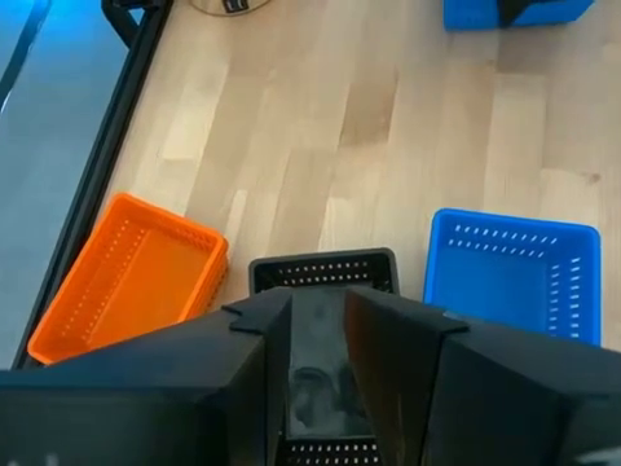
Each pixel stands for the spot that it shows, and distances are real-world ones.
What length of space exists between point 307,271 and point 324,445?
139 millimetres

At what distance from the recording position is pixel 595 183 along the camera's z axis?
1.280 feet

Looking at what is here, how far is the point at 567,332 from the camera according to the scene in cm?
32.1

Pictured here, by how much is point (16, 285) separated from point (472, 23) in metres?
1.552

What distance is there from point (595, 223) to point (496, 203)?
82 mm

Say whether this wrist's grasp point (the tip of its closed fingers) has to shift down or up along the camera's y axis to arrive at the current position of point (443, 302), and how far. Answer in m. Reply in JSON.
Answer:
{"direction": "down", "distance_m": 0.040}

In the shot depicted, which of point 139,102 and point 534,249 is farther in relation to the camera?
point 139,102

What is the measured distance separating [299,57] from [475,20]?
0.186m

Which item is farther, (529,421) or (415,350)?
(415,350)

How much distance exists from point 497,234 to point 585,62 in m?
0.222

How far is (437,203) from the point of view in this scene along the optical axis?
0.400m

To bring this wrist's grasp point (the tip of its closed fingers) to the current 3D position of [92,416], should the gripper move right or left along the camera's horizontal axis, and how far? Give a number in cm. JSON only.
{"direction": "left", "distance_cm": 2.1}

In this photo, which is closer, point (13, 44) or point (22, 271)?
point (22, 271)

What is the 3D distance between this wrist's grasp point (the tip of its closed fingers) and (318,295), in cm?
27.0

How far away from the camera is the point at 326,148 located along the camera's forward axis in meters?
0.432

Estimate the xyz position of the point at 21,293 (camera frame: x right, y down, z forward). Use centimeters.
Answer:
(-99.0, 20.6, 135.4)

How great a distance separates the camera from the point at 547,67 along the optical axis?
432 mm

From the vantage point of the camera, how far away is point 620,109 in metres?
0.410

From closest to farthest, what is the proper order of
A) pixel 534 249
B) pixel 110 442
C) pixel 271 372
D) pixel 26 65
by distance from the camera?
pixel 110 442 → pixel 271 372 → pixel 534 249 → pixel 26 65

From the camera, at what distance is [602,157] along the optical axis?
0.397m

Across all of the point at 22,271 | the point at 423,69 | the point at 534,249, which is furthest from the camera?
the point at 22,271

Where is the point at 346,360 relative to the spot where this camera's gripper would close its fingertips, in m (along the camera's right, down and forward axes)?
(0.027, 0.088, 0.248)

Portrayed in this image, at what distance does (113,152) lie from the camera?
1.496 ft

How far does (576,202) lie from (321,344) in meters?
0.259

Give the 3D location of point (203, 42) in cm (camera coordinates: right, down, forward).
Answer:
(-12.9, -23.0, 49.6)

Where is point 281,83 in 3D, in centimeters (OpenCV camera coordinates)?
(-3.3, -16.5, 46.4)

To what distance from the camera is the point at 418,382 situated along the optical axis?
0.207 feet
